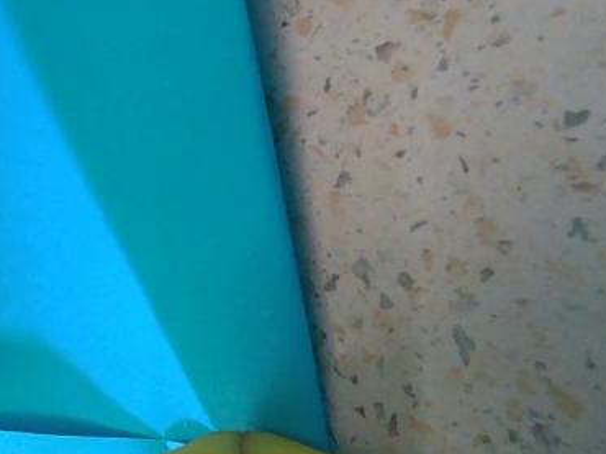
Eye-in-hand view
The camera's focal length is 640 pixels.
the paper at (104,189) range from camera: 4.3 in
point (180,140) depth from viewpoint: 3.9 in
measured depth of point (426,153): 3.1 in
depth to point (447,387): 3.1 in
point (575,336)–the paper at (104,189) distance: 3.0 in
